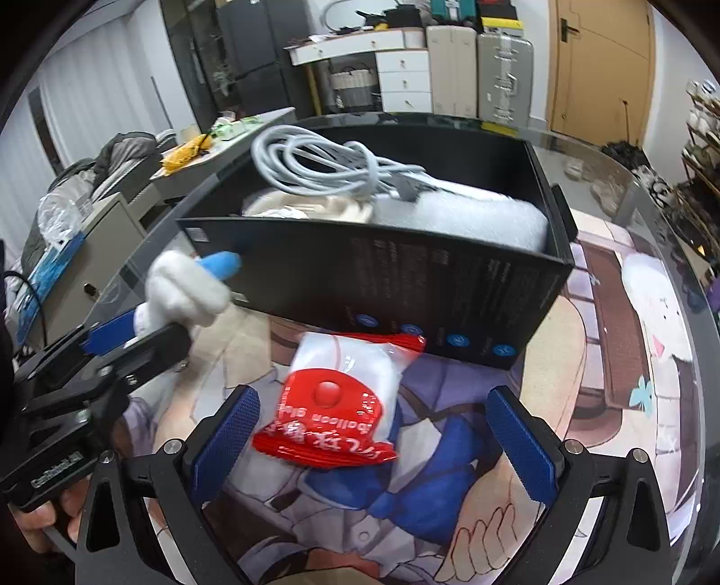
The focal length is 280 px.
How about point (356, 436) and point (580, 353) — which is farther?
point (580, 353)

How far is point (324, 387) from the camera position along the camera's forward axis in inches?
4.28

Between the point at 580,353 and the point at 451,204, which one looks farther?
the point at 580,353

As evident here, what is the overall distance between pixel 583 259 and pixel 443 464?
0.177 metres

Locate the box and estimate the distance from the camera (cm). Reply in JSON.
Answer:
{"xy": [405, 279], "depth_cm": 9.8}

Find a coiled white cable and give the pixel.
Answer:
(324,167)

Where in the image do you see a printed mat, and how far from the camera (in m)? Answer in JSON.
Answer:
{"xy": [608, 360], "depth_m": 0.116}

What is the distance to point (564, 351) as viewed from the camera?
12.5cm

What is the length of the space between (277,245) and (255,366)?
7.4 cm

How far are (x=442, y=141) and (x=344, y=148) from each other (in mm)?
67

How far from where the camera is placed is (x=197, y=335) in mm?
160

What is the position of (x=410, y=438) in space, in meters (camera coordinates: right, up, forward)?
(0.016, -0.056, 0.113)

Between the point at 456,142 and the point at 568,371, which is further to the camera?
the point at 456,142

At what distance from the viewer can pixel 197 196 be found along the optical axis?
0.334m

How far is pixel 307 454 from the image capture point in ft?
0.324

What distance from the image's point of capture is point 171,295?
0.095m

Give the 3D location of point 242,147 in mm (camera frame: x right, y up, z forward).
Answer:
(-505, 633, 836)

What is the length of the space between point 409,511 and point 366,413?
0.049 metres

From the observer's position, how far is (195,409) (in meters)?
0.129

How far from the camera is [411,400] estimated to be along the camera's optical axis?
12.4cm
